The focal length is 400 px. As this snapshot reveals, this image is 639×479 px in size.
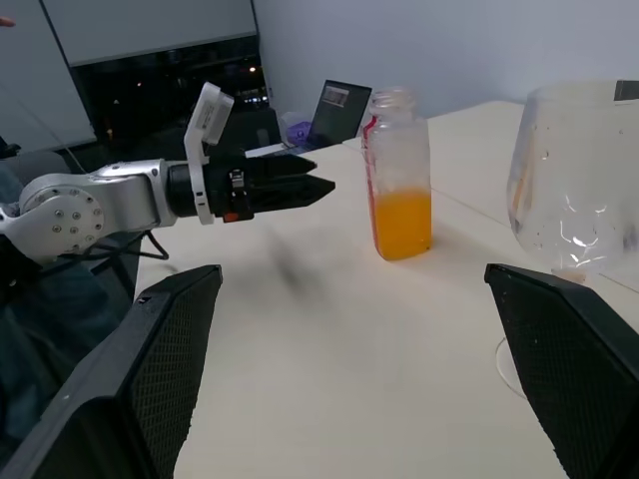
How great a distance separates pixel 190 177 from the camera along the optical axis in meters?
0.33

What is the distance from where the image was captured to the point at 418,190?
1.189 feet

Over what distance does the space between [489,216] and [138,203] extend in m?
0.35

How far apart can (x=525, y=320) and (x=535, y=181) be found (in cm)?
12.3

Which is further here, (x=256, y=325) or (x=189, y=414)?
(x=256, y=325)

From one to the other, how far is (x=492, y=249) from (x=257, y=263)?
0.24m

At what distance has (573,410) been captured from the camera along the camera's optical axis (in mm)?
69

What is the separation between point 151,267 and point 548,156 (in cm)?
41.9

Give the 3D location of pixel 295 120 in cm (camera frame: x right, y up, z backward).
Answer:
(-6.6, 33.3, -107.8)

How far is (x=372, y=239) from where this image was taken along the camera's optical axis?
1.406 feet

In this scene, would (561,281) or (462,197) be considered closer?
(561,281)

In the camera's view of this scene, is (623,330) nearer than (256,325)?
Yes

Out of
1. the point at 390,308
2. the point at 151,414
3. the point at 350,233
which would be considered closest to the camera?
the point at 151,414

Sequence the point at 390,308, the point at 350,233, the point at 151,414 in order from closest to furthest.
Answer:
the point at 151,414 → the point at 390,308 → the point at 350,233

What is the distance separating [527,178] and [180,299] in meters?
0.17

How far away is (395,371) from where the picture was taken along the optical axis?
271 mm

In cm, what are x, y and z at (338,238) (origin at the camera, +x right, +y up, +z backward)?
(2.3, 0.3, -44.1)

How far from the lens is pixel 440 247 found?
15.52 inches

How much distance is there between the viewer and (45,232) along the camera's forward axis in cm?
29.3

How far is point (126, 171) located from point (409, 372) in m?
0.28

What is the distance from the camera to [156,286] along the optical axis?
80 mm

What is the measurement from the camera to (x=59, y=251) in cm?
30.3

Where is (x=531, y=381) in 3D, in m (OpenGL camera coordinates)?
(0.045, -0.030, -0.082)
